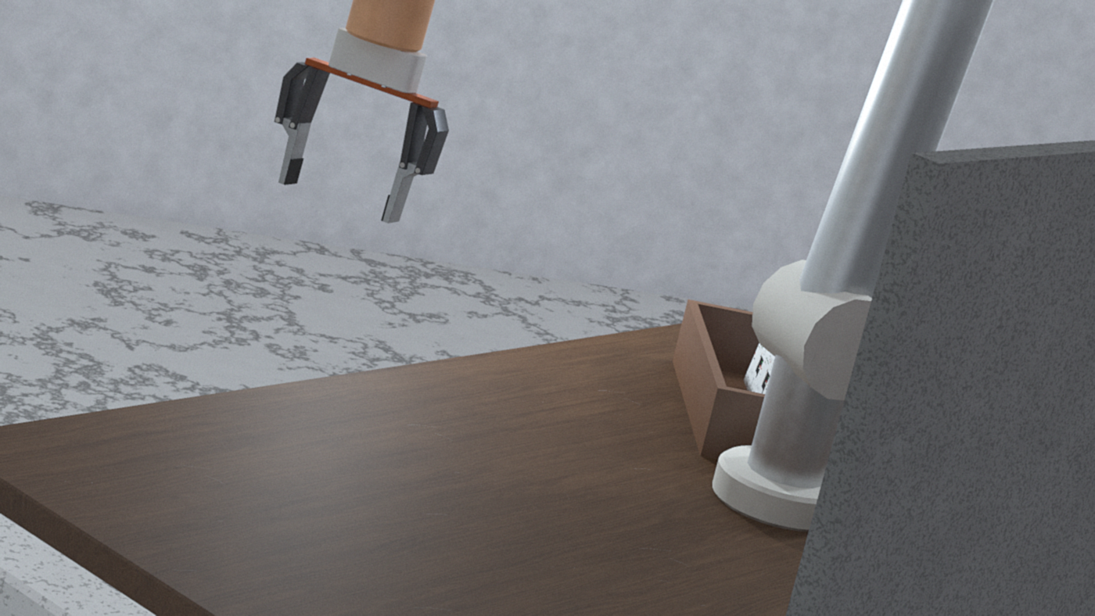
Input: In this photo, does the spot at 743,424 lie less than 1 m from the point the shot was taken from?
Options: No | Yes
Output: No
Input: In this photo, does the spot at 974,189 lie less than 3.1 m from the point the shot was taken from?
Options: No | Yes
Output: Yes
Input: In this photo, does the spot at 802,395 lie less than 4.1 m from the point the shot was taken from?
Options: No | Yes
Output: Yes
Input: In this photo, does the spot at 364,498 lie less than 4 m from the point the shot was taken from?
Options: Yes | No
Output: Yes
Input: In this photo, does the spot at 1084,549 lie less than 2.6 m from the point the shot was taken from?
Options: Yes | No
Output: Yes
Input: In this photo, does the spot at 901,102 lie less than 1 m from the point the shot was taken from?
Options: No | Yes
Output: No
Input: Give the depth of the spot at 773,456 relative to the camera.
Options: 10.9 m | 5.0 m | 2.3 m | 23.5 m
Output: 2.3 m
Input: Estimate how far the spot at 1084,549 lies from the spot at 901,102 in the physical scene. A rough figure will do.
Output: 0.6 m
